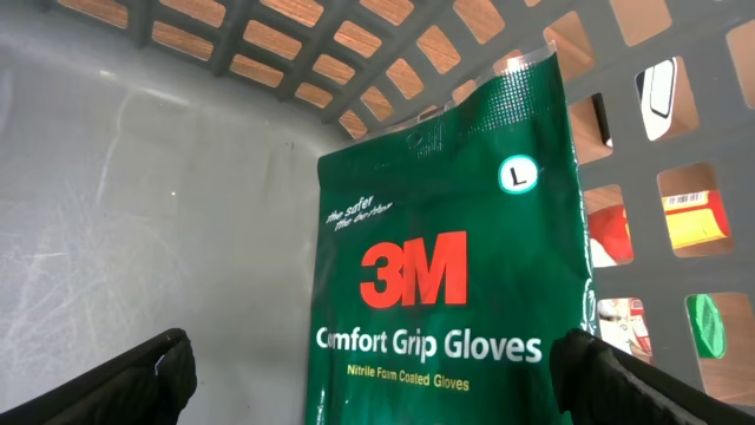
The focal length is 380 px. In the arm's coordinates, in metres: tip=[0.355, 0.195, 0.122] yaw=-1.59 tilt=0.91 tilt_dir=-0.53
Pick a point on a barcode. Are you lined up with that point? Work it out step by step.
Barcode: at (688, 200)
Where the gripper would land if lowered vertically: (251, 339)
Error right in the picture ≈ 0.381 m
Error up in the picture ≈ 0.126 m
Picture right, in the arm's axes = (cos(yaw), sin(yaw)) = (cos(-1.59), sin(-1.59)) = (-0.019, -1.000)
Picture up, in the arm's axes = (-sin(yaw), cos(yaw)) = (1.000, -0.019)
Move = error right × picture right + error up × picture up = 0.381 × (-0.019, -1.000) + 0.126 × (1.000, -0.019) = (0.119, -0.383) m
New position = tip + move = (0.355, 0.195) + (0.119, -0.383) = (0.474, -0.188) m
Length of the move = √(0.119² + (-0.383)²) = 0.401 m
Lined up (within 0.02 m)? 0.401 ≥ 0.02, so no
